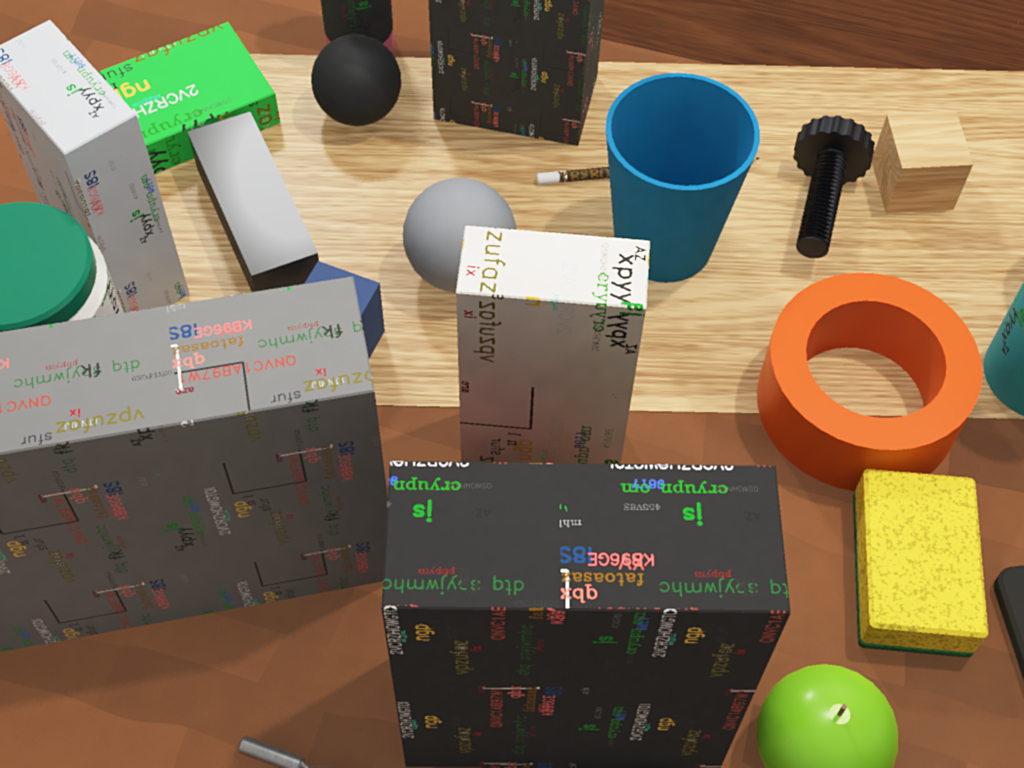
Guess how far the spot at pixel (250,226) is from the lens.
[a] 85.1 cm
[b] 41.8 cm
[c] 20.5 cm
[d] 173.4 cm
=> a
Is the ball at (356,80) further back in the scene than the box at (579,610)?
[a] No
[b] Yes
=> b
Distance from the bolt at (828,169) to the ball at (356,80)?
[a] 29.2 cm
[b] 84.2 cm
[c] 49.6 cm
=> a
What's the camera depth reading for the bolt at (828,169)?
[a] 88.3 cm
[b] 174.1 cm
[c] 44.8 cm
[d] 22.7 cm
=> a
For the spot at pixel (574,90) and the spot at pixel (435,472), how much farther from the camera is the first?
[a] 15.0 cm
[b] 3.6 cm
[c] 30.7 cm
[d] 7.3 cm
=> c
